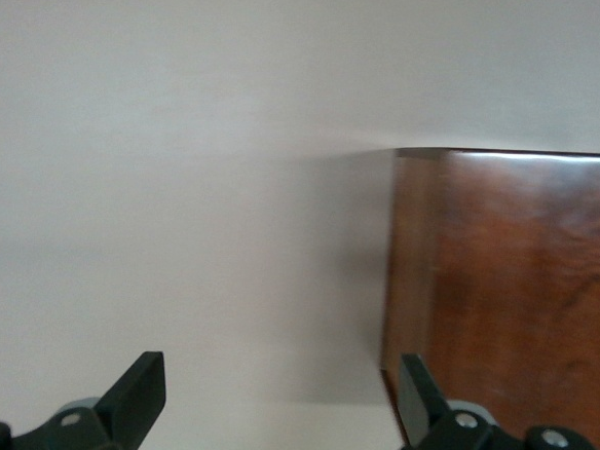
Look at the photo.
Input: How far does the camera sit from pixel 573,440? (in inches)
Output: The depth of pixel 573,440 is 3.6in.
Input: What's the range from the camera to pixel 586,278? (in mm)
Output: The estimated depth of pixel 586,278 from the camera is 376mm.
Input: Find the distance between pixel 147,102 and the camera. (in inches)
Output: The distance between the lens and pixel 147,102 is 21.9in.
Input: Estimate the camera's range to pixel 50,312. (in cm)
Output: In this image, the depth of pixel 50,312 is roughly 61.6cm.
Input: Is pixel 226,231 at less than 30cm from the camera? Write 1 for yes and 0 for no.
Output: 0
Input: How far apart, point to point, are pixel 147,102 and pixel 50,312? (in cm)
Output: Measured point to point, pixel 147,102 and pixel 50,312 are 35.7cm apart.
